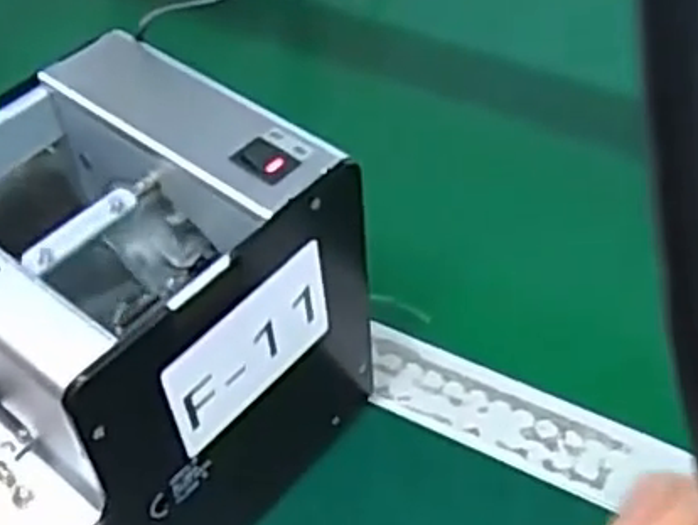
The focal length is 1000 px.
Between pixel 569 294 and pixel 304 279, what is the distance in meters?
0.41

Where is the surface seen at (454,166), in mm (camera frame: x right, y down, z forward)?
(78, -71, 738)

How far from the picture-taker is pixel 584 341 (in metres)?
0.72

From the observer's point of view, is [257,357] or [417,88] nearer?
[257,357]

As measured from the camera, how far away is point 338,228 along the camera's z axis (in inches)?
13.78

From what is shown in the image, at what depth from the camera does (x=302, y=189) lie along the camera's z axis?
0.33m

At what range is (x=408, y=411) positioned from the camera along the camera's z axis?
44.1 cm

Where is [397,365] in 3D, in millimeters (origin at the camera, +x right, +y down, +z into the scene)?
(22, 47, 459)

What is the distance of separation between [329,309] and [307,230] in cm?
4.9

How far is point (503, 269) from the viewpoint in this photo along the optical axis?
0.74m

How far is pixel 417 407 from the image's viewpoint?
44.3 centimetres

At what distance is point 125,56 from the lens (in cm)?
38.6

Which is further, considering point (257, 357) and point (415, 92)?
point (415, 92)

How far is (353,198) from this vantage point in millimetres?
348

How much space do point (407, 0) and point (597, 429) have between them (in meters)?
0.38

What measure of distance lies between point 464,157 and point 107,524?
1.540 ft

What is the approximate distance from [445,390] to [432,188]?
31.7cm

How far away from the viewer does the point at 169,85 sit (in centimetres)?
37.5

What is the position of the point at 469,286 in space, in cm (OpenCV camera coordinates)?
(9.0, 1.7, 74.6)

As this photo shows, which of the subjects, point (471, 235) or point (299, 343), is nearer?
point (299, 343)

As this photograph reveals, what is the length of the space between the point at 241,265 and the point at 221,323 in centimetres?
2.1
